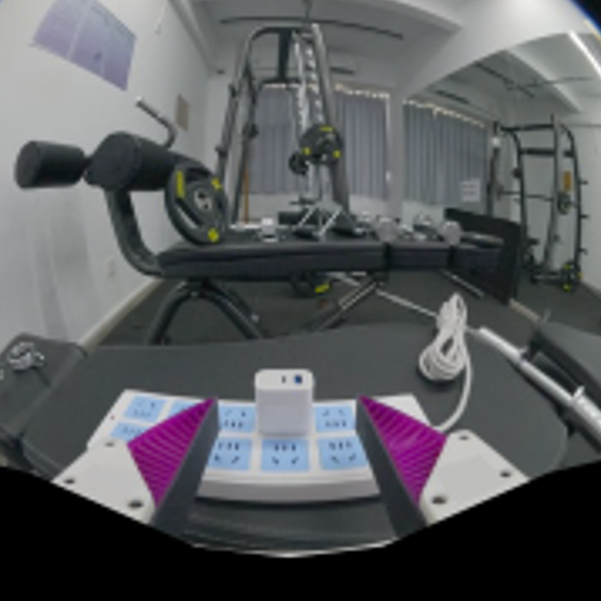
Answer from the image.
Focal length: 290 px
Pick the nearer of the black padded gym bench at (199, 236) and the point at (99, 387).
The point at (99, 387), by the look of it.
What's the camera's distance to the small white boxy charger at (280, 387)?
Roughly 8.3 inches from the viewpoint.
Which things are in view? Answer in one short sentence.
I can see a power strip, a charger, a coiled cable, a padded bench, weight plates, exercise racks, curtains and a mirror.
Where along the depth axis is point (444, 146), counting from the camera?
Approximately 162.4 inches.
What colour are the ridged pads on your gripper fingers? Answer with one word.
Purple
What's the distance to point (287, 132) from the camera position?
About 154.3 inches.
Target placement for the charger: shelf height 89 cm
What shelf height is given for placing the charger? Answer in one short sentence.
The shelf height given is 89 cm.
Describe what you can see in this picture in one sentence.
A gripper is positioned over a power strip with a small charger on it, resting on a dark surface in a room full of gym equipment.
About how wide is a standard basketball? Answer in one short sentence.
A standard basketball is about 24 cm across.
